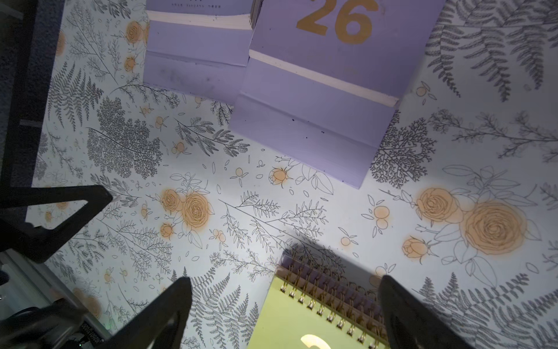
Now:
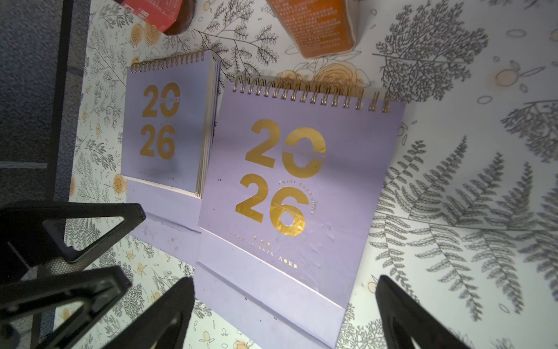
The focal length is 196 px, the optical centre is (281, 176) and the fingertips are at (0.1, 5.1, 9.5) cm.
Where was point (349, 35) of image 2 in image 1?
out of view
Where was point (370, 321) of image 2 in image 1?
[413, 121]
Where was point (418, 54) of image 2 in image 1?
out of view
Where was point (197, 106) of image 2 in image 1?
out of view
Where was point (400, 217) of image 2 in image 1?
[456, 25]
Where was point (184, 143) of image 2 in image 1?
out of view
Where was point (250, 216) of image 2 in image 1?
[312, 31]
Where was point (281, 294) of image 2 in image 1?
[332, 108]
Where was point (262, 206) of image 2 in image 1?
[328, 18]
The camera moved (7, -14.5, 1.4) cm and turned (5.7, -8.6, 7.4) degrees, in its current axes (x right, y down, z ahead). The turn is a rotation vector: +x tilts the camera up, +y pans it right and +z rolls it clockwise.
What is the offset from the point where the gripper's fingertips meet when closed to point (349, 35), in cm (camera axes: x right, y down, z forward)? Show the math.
In image 1: out of view, so can't triangulate
Depth by eye: about 13.3 cm
Right of the camera: about 4.6 cm
Down from the camera: about -8.9 cm
Offset = (right, down, depth) - fingertips = (4.6, -8.9, 13.3) - (0.1, 5.1, 9.5) = (4.5, -14.0, 3.8) cm
Between the fingers? no
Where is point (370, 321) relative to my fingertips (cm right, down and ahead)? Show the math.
In image 1: (413, 121)
Lens distortion: small
Corrected for the turn = (413, 121) rotated by (-5.7, 8.6, -7.4) degrees = (448, 116)
Shift in y = 116 - 321 = -205 px
Pixels from centre = 116 - 176 = -60 px
Depth = (focal length * move down - pixels from centre * move ahead) / shift = (196 * (-14.5) - (-60) * 1.4) / (-205) = (-2842 - (-84)) / (-205) = -2758 / (-205) = 13.5 cm
Right of the camera: about 6.2 cm
Down from the camera: about 9.4 cm
Offset = (right, down, depth) - fingertips = (6.2, 9.4, 13.5) - (0.1, 5.1, 9.5) = (6.1, 4.3, 4.0) cm
Between the fingers? no
